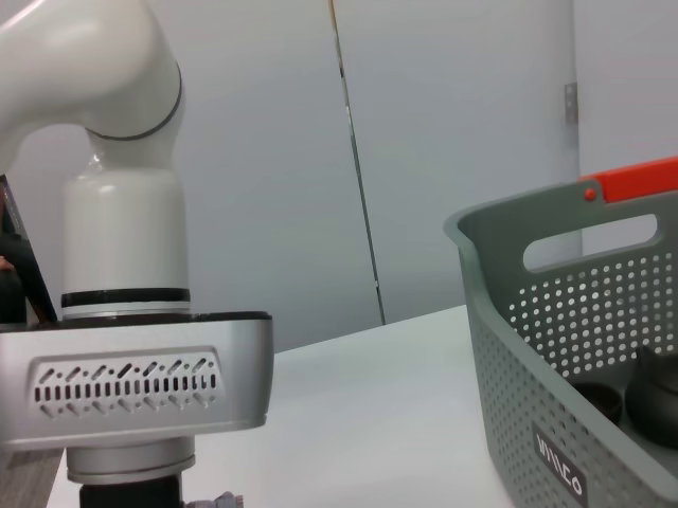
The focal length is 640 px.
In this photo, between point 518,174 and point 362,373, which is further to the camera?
point 518,174

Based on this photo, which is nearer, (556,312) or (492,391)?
(492,391)

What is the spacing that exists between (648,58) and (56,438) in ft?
1.962

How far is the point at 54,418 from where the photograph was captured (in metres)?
0.274

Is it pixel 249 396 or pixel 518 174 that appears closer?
pixel 249 396

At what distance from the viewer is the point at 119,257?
310mm

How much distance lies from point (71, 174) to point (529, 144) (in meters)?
0.523

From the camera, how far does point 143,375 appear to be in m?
0.281

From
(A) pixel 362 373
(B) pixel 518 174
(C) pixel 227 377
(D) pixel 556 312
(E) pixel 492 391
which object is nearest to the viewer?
(C) pixel 227 377

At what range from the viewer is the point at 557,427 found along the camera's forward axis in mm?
321

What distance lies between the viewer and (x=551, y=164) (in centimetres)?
77.3

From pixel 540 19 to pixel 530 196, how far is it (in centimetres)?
33.1

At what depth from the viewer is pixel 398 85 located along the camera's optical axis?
2.368 feet

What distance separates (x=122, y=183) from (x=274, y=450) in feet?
1.047

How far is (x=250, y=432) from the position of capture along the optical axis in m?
0.587

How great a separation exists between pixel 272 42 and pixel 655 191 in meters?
0.411

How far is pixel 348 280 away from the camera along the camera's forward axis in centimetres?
79.6

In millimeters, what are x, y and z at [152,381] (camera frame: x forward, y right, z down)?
(281, -84, 54)

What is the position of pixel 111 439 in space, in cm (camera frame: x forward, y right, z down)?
(28.0, -10.1, 7.9)

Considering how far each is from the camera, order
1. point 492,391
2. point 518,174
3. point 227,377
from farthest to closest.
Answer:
point 518,174
point 492,391
point 227,377

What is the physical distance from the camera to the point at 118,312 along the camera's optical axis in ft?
0.989

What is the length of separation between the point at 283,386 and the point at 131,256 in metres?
0.365

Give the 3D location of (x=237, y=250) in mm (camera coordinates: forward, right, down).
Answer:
(766, -129, -9)
